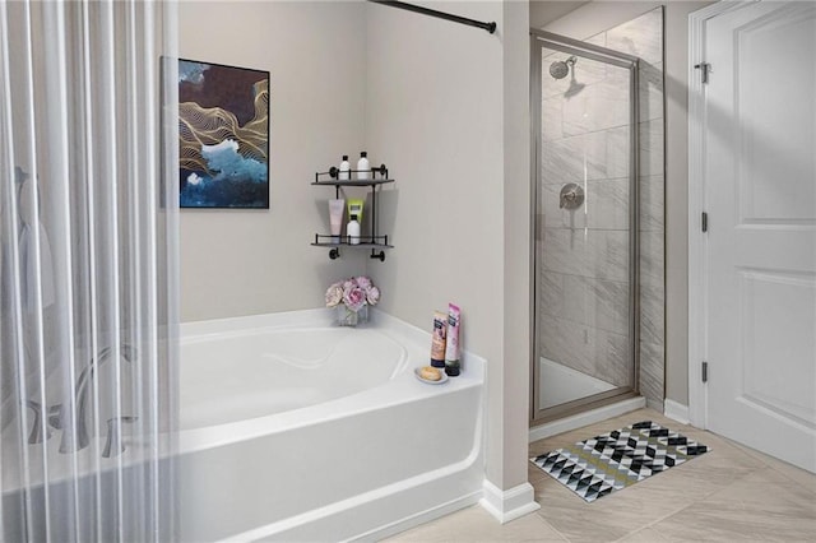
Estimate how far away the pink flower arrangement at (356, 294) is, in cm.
272.3
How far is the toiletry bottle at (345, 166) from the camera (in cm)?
263.1
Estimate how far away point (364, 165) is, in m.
2.631
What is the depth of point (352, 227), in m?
2.645
